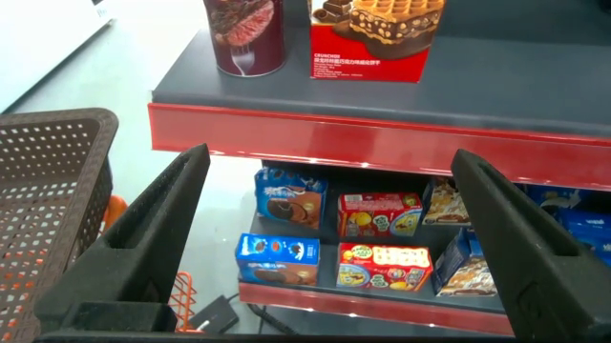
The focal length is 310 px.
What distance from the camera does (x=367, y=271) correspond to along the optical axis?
20.25 inches

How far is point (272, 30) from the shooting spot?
0.253 metres

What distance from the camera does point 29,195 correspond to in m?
0.351

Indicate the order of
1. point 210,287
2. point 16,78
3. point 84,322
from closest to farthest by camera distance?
point 84,322 → point 210,287 → point 16,78

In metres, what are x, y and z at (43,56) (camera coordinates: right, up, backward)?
(-1.626, 0.735, -1.922)

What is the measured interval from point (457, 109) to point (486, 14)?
194 mm

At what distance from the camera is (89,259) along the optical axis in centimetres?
7.6

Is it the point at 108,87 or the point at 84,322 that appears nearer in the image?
the point at 84,322

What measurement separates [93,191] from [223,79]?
14.8 centimetres

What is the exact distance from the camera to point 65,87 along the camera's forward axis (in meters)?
1.902

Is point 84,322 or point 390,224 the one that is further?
point 390,224

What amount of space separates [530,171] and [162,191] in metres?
0.271

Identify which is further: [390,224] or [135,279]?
[390,224]

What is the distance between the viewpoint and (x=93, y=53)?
211.8cm

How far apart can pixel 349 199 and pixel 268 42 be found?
37.6cm

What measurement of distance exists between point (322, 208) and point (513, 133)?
414 millimetres

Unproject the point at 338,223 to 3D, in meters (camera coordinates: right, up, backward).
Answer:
(0.065, -0.095, -0.610)

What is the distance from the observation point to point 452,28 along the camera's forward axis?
0.335 meters

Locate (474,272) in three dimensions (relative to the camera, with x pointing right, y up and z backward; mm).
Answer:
(265, -154, -484)

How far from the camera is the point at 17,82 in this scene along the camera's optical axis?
1.795 m

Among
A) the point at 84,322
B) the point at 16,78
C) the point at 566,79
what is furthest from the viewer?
the point at 16,78

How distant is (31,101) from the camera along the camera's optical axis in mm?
1814

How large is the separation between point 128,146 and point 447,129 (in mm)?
1649
